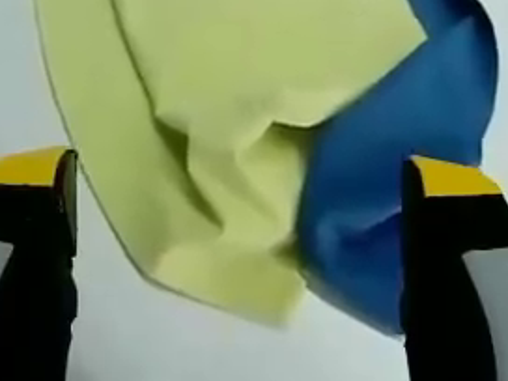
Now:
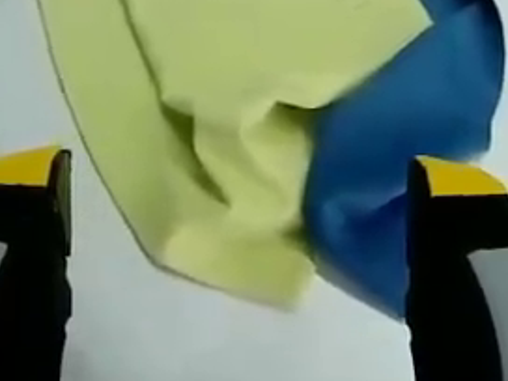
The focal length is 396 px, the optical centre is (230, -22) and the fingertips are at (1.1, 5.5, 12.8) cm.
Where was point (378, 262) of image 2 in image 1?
[371, 281]
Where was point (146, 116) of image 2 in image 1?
[139, 131]
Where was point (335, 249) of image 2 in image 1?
[328, 268]
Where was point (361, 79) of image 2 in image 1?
[355, 96]
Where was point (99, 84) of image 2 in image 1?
[92, 96]
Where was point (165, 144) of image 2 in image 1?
[158, 161]
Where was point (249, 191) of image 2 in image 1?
[242, 212]
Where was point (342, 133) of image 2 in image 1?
[336, 151]
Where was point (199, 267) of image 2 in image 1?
[192, 284]
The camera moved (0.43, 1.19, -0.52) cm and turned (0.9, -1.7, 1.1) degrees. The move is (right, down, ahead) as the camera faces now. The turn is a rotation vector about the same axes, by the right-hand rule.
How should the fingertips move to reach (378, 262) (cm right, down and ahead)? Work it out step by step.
Match in image 1: (371, 281)
Lens distortion: too large to triangulate
Depth: about 14.1 cm
Right of the camera: about 6.9 cm
Down from the camera: about 13.3 cm
Offset = (right, down, depth) - fingertips = (6.9, 13.3, 14.1) - (1.1, 5.5, 12.8) = (5.8, 7.8, 1.3) cm
Between the fingers? no
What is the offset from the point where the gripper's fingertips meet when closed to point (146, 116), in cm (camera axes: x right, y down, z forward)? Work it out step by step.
Match in image 1: (139, 131)
Lens distortion: too large to triangulate
Depth: about 22.0 cm
Right of the camera: about -5.0 cm
Down from the camera: about 8.2 cm
Offset = (right, down, depth) - fingertips = (-5.0, 8.2, 22.0) - (1.1, 5.5, 12.8) = (-6.1, 2.7, 9.2) cm
Between the fingers? no
